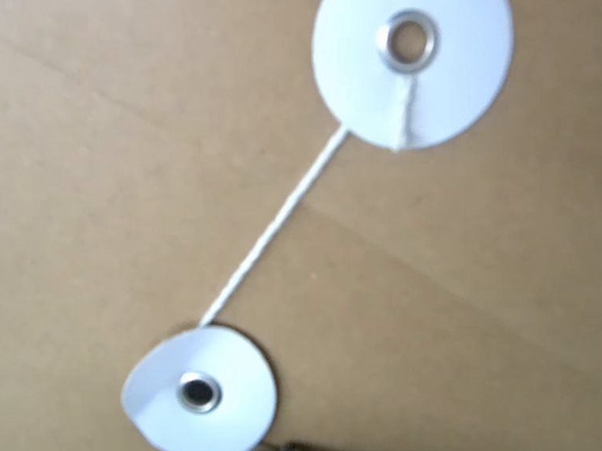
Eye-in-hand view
### Is the camera more than 200 millimetres away from the surface at x=460, y=406?
a) Yes b) No
b

### Work out how far the surface at x=594, y=227 is from the camera's viewpoint.
a) 151 millimetres b) 70 millimetres
b

### Camera-to-surface at x=528, y=375 range?
a) 142 millimetres b) 78 millimetres
b

